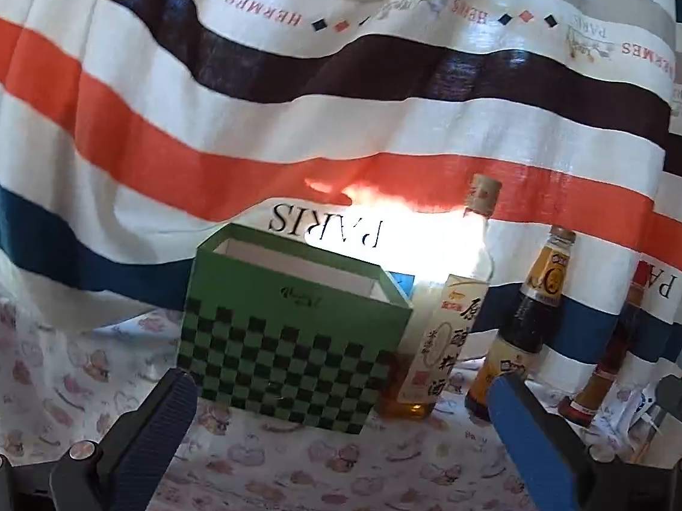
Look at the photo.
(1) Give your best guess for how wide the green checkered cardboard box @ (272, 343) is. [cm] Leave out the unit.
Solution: 16.9
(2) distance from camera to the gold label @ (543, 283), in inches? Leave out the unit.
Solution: 14.3
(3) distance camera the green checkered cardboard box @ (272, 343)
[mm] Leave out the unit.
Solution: 280
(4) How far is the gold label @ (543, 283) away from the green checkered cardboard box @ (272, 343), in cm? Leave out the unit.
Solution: 29.3
